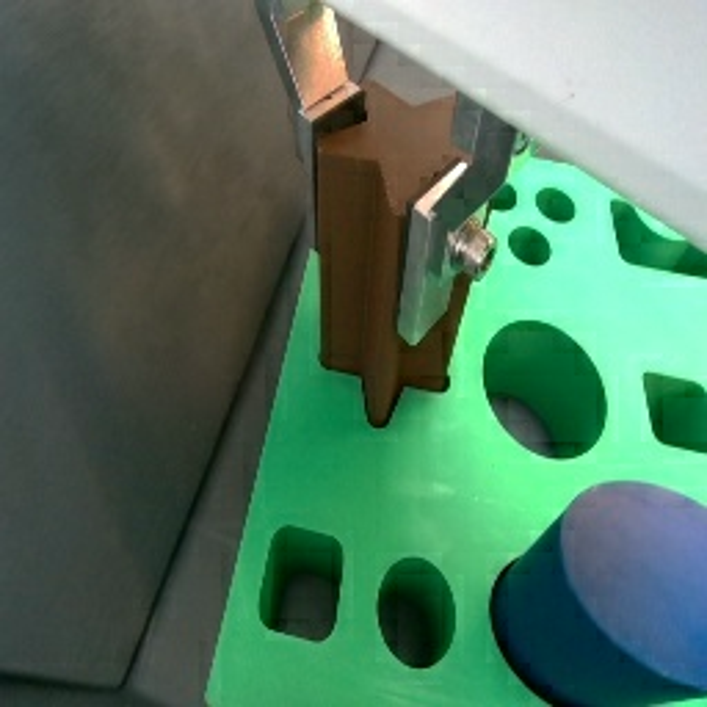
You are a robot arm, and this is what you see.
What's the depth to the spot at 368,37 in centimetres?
37.9
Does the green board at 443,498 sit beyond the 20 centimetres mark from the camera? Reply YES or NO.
NO
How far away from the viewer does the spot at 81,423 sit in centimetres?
17.4
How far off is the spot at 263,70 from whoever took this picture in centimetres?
27.8
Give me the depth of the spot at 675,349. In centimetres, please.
18.5
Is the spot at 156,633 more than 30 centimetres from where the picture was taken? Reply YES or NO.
NO
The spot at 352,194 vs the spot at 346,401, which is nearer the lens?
spot at 352,194
